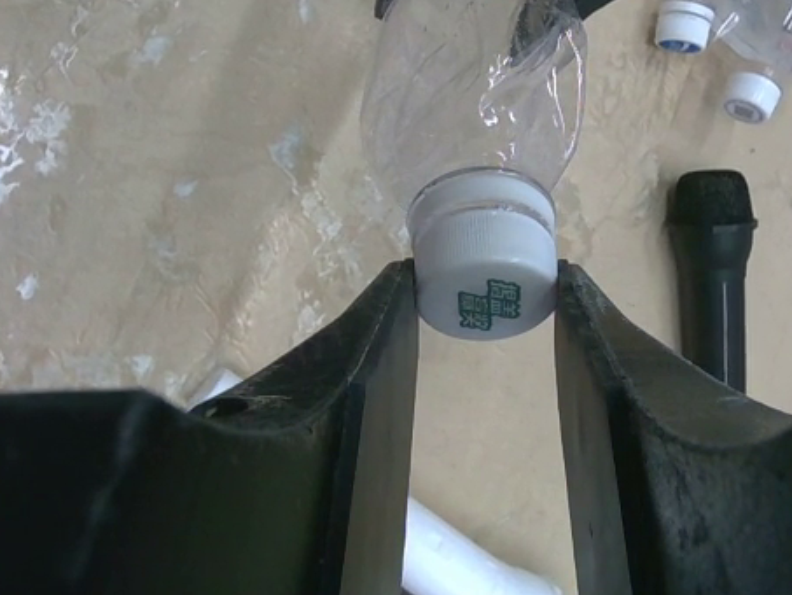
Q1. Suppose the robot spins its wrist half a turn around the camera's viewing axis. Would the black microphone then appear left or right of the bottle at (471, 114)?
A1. Left

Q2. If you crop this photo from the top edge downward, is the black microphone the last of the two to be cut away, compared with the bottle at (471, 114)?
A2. Yes

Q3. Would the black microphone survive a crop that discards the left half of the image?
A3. Yes

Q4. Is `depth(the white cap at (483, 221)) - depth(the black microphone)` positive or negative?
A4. Negative

